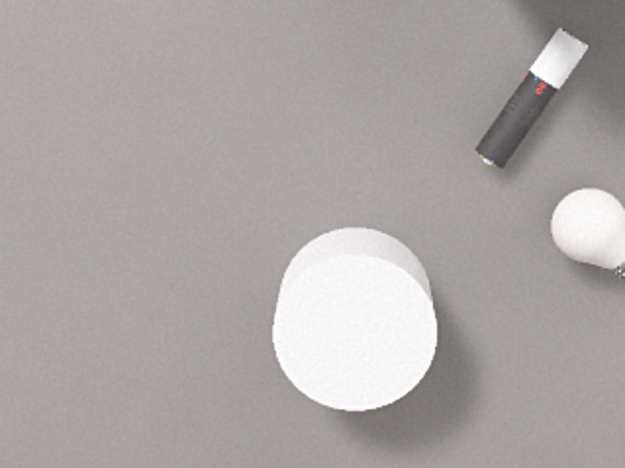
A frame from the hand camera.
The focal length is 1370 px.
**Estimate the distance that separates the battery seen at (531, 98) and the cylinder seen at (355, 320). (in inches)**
3.3 in

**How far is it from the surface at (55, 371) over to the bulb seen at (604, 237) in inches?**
7.2 in

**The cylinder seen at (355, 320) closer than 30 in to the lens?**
yes

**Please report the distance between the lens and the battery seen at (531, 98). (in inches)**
16.3 in

